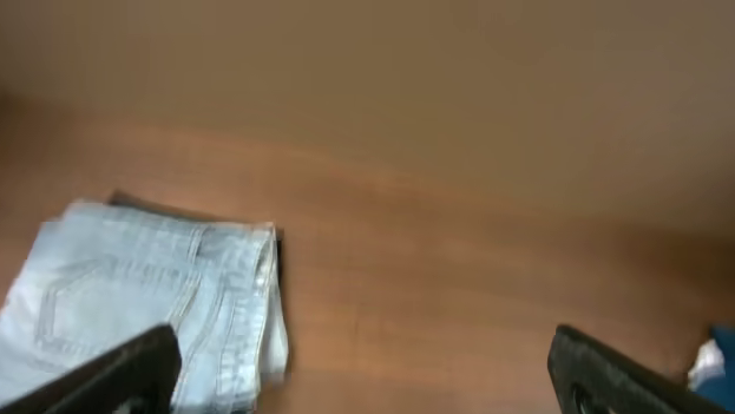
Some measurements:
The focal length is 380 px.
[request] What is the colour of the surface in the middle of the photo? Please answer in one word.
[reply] Brown
[request] Is it pixel 123,166 or the spot at 144,290 that's farther from the camera? Use a full sentence.
[reply] Given pixel 123,166 and the spot at 144,290, the farther one from the lens is pixel 123,166.
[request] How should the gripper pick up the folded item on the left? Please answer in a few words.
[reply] Pinch the folded fabric firmly.
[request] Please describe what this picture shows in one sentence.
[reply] A folded light-blue denim garment lies on a brown wooden surface at the left, with two dark gripper fingers at the bottom and a partly visible blue and white object at the right edge.
